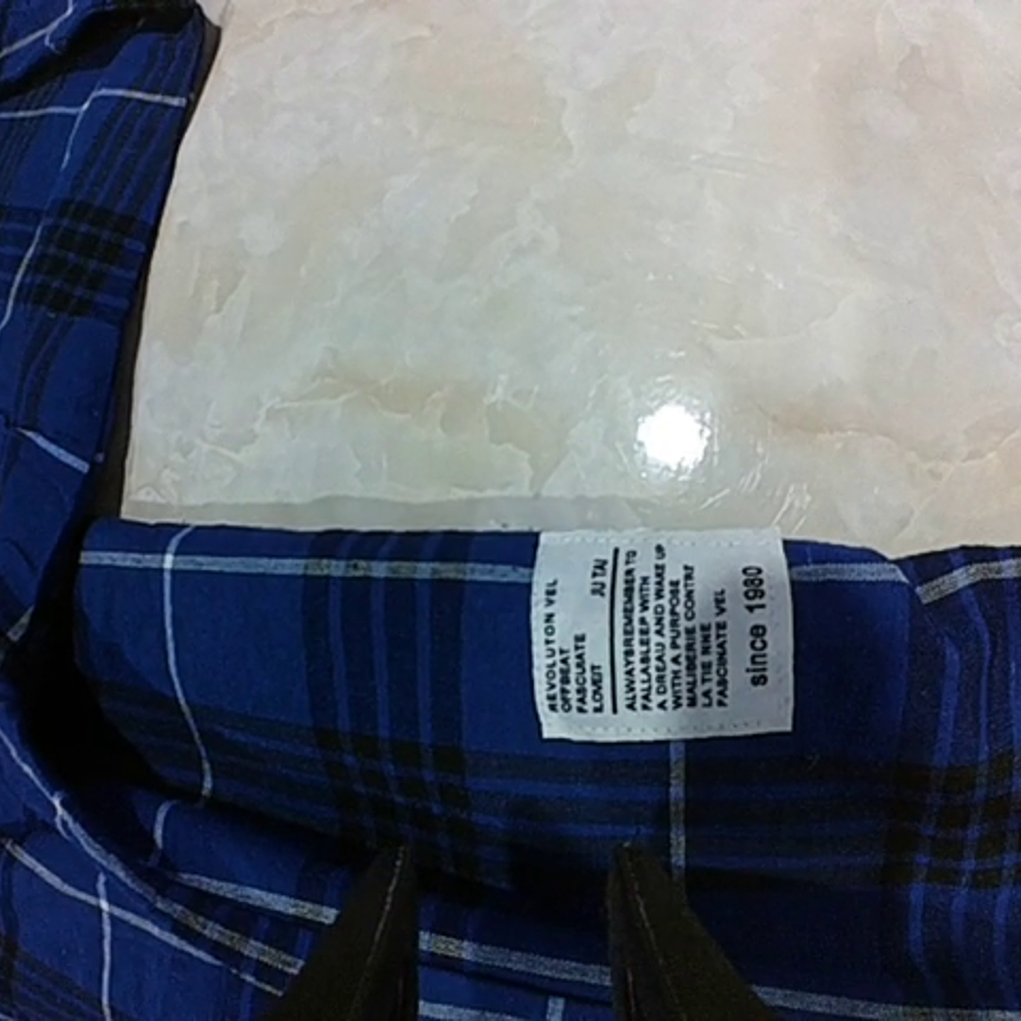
Moving the plaid shirt near (x=109, y=798) over to the white label requires a horizontal shift in the frame to the right.
For the plaid shirt near (x=109, y=798) versus the white label in the camera frame, the vertical direction is down.
